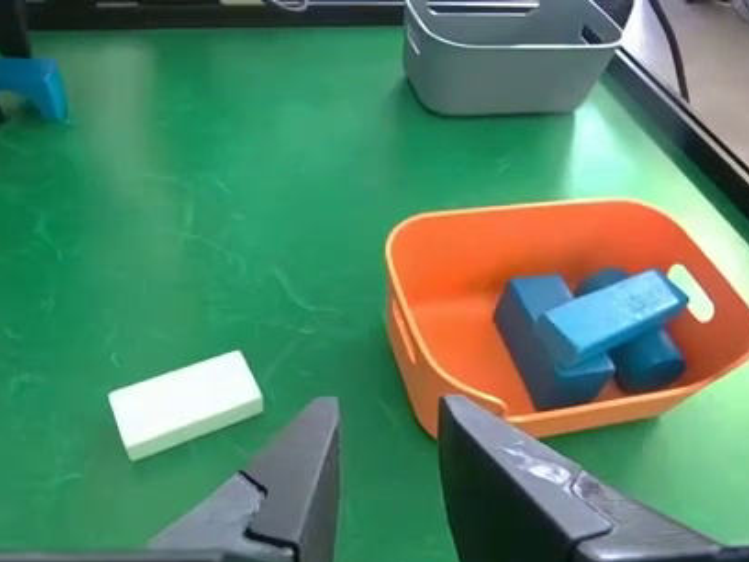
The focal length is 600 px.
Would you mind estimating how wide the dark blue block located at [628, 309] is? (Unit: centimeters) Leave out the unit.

2.7

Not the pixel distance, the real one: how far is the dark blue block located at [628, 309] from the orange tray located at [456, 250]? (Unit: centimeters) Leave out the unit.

8.3

